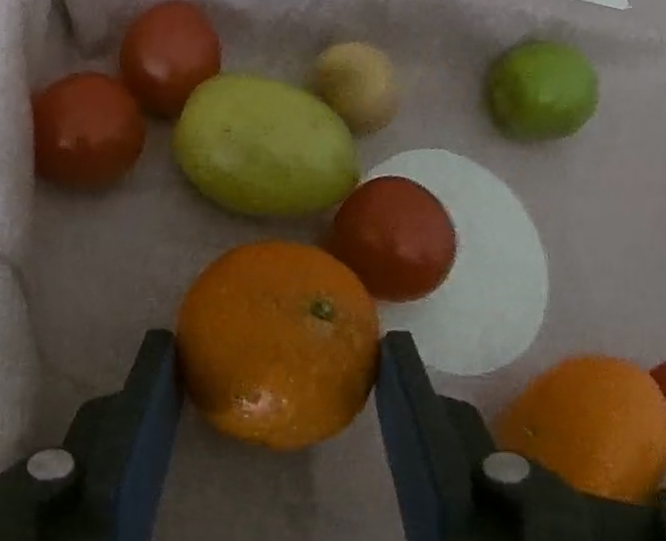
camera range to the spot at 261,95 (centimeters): 14.0
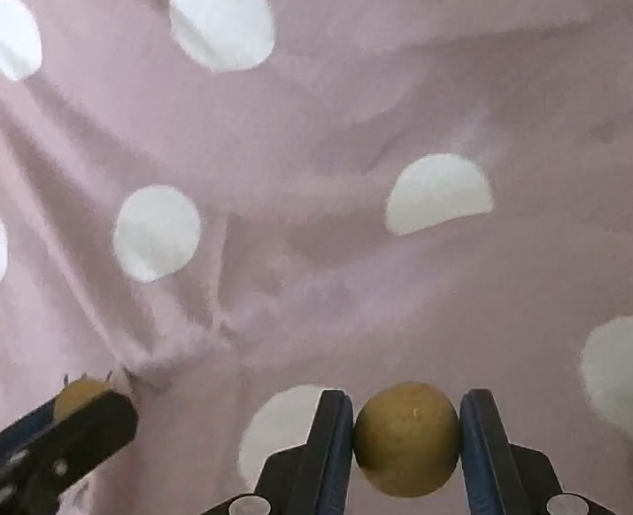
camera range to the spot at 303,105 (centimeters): 33.0
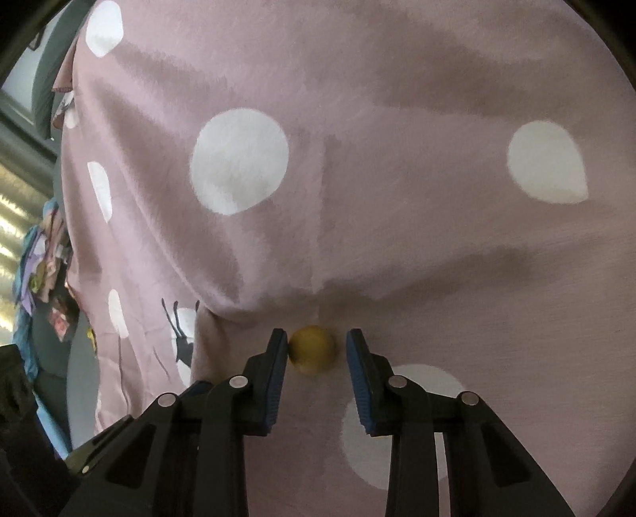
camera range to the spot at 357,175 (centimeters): 11.8
